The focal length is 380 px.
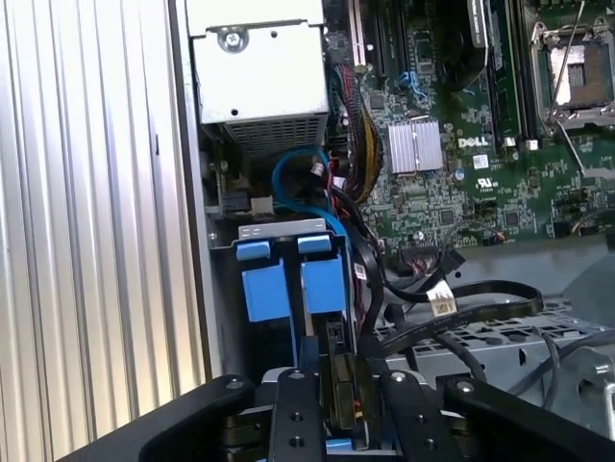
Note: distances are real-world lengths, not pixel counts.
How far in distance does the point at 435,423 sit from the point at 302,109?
14.5 centimetres

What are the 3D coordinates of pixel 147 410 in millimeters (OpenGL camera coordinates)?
(-146, -159, -342)

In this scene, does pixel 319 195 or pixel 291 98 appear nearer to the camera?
pixel 291 98

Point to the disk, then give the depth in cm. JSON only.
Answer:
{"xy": [322, 283], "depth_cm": 19.2}

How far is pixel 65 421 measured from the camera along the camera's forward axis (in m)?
0.34

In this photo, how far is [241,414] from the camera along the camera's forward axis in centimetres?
10.2

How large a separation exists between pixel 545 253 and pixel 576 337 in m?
0.11

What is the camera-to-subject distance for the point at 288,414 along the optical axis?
0.300 feet

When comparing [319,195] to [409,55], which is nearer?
[319,195]

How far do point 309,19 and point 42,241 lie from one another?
30.8cm

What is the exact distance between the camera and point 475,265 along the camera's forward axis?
0.34 metres

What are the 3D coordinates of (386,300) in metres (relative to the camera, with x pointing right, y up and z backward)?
(0.070, -0.058, -0.336)

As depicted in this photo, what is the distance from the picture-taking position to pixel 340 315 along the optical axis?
0.20 meters

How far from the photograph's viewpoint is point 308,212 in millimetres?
249

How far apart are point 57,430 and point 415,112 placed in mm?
426

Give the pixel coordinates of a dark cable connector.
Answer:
(341,386)

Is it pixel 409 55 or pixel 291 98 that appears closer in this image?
pixel 291 98

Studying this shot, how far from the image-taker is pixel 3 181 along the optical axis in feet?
1.12

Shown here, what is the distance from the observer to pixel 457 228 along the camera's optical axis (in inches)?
13.05
